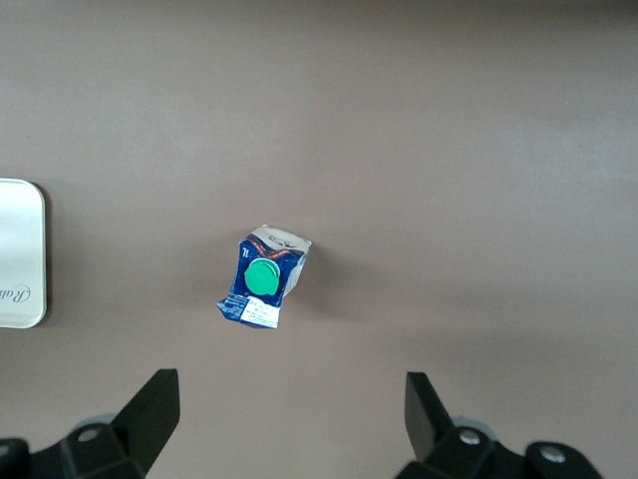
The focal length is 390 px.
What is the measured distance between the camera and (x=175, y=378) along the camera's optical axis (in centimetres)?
15.7

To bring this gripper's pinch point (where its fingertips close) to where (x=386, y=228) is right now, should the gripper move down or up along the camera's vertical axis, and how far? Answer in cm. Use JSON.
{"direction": "up", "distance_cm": 7.8}

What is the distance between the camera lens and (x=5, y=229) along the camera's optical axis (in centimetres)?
56.0

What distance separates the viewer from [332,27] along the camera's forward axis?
52.0 centimetres

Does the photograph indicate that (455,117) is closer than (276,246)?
No

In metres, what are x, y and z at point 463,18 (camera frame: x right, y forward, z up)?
(0.190, 0.514, 0.299)

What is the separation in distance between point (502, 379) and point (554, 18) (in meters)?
0.508

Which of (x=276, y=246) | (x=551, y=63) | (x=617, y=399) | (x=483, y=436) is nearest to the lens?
(x=483, y=436)

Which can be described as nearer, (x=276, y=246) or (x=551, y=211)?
(x=276, y=246)

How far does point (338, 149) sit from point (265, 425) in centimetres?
42.8

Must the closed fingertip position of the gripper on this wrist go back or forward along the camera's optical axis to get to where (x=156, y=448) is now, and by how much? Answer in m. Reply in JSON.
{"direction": "back", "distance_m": 0.036}

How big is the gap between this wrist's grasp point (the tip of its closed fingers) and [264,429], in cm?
48.9

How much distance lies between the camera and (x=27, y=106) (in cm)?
54.5

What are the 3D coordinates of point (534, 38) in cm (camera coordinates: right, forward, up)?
(28.7, 51.4, 27.3)

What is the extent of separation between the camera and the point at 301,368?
57.6 centimetres

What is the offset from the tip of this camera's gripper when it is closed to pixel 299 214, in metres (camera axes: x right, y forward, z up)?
(-0.020, 0.386, 0.098)

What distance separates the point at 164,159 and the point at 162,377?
470 millimetres

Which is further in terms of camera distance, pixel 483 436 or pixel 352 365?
pixel 352 365

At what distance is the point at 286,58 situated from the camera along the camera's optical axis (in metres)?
0.526

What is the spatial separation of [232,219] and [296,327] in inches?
7.24

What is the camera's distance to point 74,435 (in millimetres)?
106

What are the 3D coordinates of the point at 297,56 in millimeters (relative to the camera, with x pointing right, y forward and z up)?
(-33, 526, 253)

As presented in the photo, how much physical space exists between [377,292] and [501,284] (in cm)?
17.9

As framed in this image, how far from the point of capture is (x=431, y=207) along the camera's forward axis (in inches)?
21.38

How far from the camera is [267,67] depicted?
0.529 m

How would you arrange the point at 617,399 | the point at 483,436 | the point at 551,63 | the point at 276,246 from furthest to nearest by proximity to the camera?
1. the point at 617,399
2. the point at 551,63
3. the point at 276,246
4. the point at 483,436

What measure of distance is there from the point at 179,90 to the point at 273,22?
159 mm
